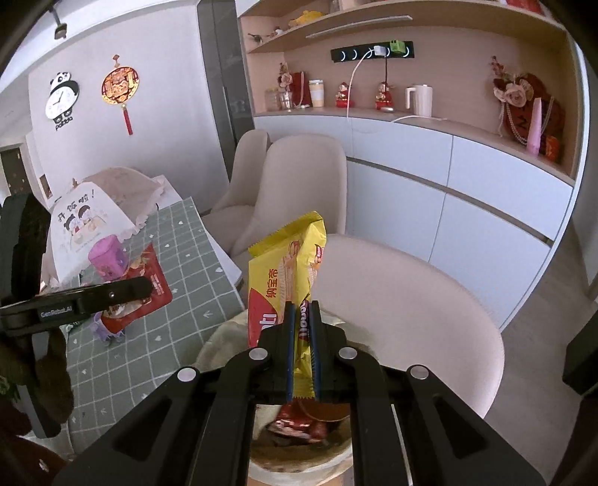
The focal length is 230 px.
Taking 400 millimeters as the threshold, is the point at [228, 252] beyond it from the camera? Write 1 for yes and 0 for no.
1

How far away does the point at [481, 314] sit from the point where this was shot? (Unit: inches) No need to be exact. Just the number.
7

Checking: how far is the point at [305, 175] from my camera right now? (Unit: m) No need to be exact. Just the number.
0.90

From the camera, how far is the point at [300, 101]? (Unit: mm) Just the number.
1258

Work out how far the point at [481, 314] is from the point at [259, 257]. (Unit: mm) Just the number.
227

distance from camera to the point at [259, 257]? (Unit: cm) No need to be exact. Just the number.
18

